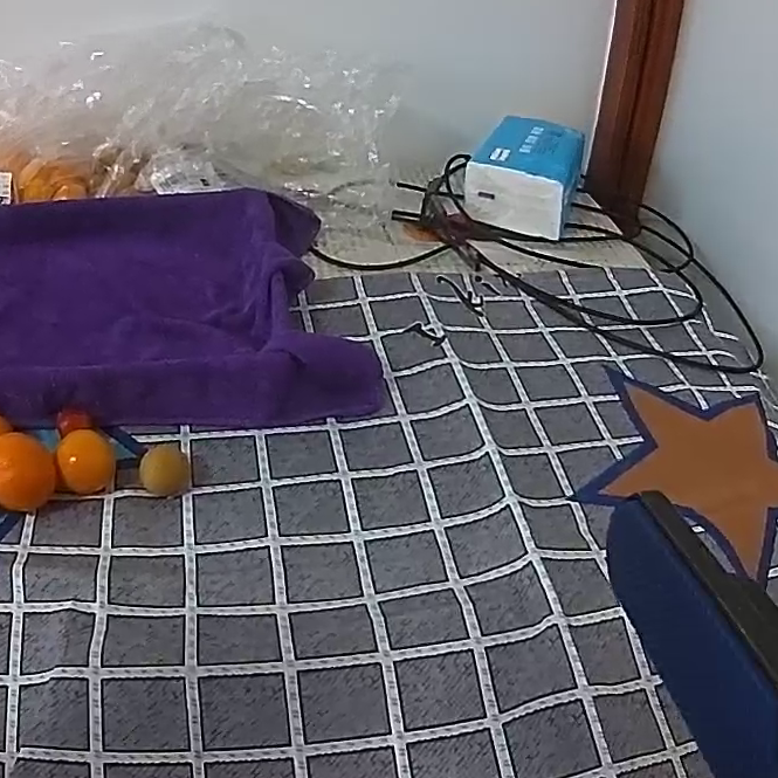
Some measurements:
the blue-and-white box physical width ... 92 mm
the orange star distance from viewpoint ... 382 mm
closer one (the purple towel, the blue-and-white box) ... the purple towel
Euclidean the blue-and-white box at [523, 174]–the orange star at [718, 465] ... 293 mm
